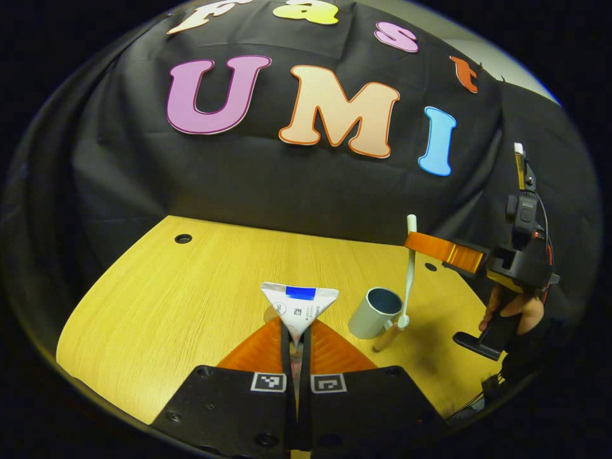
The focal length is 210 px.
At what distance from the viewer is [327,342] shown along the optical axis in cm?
10.0

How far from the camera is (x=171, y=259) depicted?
43.2cm

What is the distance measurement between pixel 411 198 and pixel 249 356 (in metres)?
0.72

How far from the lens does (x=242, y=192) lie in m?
0.59

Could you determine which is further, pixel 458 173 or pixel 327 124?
pixel 458 173

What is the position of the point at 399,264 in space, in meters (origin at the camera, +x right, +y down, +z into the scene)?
(0.320, 0.135, 0.636)

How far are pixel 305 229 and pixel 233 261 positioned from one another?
0.29 m

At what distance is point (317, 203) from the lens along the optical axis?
2.104 ft

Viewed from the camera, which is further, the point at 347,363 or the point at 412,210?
the point at 412,210

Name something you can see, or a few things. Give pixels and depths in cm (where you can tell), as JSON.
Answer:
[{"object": "white toothbrush", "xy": [411, 274]}, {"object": "wooden desktop", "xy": [179, 306], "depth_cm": 31.6}, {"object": "grey cup", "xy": [375, 312], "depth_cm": 30.1}, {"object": "black cloth wall", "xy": [275, 184], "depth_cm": 59.1}, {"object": "white toothpaste tube", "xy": [299, 303], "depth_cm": 12.7}]

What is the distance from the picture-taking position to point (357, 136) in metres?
0.53

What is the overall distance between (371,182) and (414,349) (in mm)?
544

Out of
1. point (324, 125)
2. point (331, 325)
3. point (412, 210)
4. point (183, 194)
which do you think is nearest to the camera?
point (331, 325)

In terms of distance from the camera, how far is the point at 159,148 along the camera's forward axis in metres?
0.45

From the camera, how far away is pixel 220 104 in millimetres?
420

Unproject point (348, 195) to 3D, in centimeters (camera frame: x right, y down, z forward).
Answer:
(13.5, -12.4, 63.2)

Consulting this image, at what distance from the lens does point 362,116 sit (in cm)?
49.5

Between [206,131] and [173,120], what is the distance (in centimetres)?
12.4
